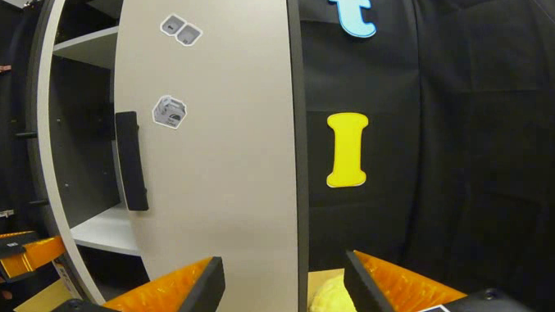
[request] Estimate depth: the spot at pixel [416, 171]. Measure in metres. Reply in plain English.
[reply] Relative to the camera, the spot at pixel [416, 171] sits at a depth of 1.034 meters.
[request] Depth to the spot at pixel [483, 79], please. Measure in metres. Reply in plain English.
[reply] In camera coordinates, the spot at pixel [483, 79] has a depth of 0.662 meters.
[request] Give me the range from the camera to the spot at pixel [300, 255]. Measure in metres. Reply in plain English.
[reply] The picture puts the spot at pixel [300, 255] at a depth of 0.385 meters.
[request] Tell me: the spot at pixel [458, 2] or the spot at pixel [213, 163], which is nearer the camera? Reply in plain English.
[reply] In the comparison between the spot at pixel [458, 2] and the spot at pixel [213, 163], the closer to the camera is the spot at pixel [213, 163].
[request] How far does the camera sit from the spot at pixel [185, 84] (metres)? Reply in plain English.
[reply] By my estimate, the spot at pixel [185, 84] is 0.327 meters from the camera.
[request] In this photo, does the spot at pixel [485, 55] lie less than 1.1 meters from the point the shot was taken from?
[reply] Yes
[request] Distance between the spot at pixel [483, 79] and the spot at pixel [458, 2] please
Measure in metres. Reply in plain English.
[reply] Straight-line distance, the spot at pixel [483, 79] to the spot at pixel [458, 2]: 0.385 meters.
